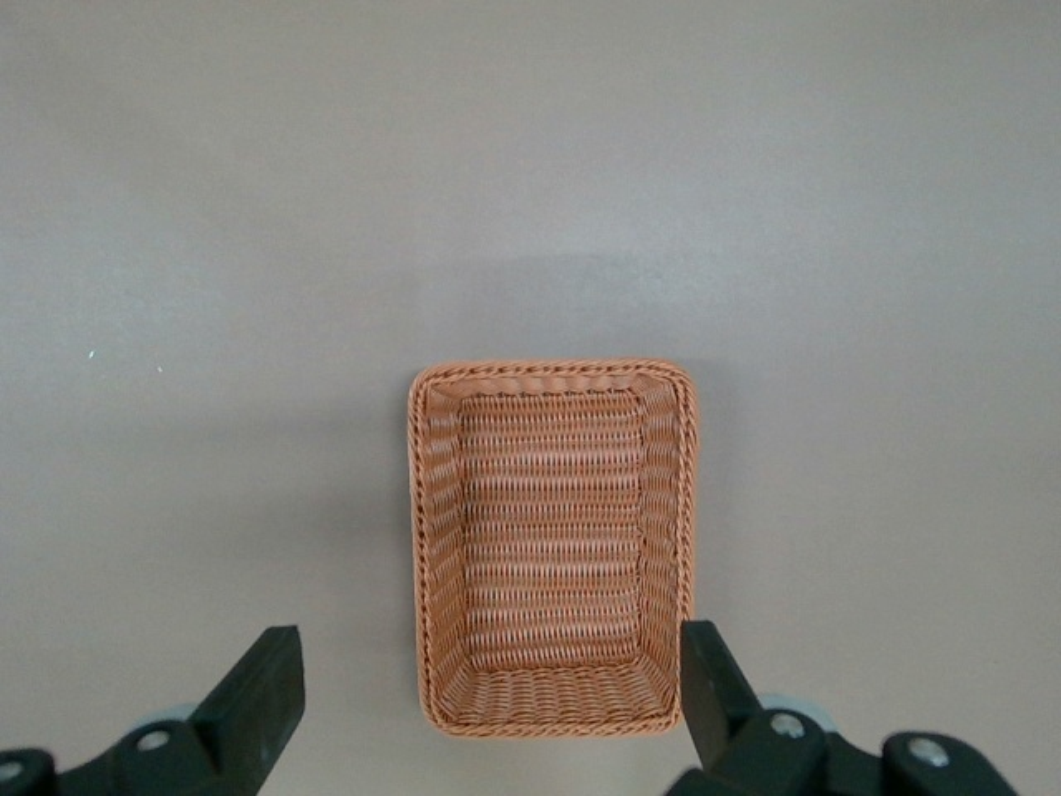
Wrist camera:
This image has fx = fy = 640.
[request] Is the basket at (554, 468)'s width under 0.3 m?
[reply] Yes.
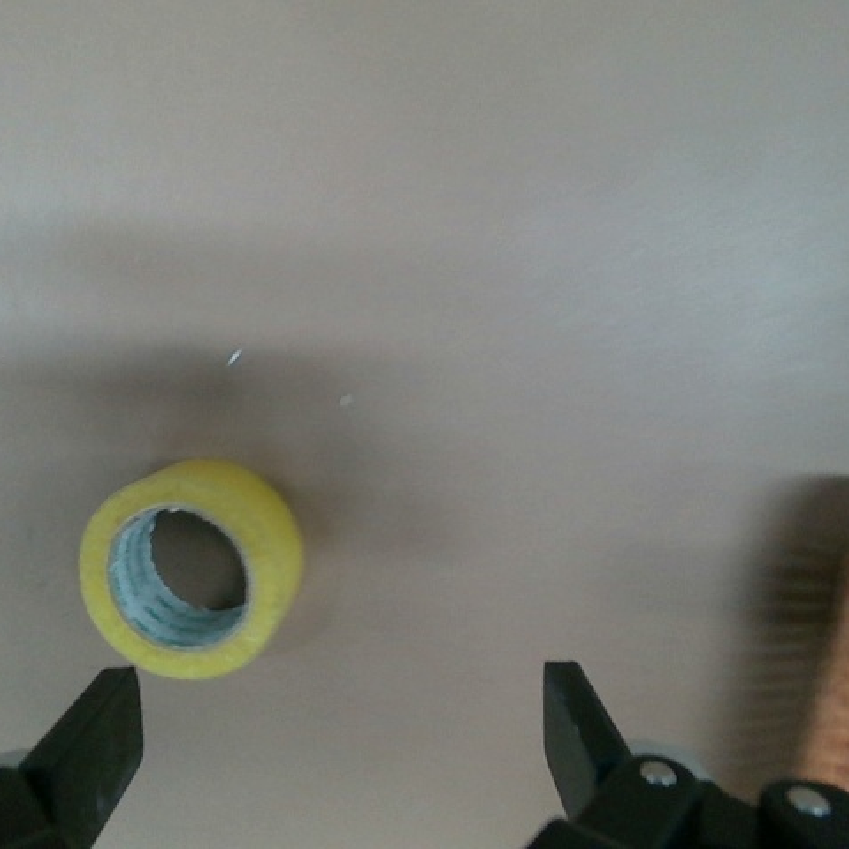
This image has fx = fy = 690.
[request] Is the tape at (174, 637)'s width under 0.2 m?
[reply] Yes.
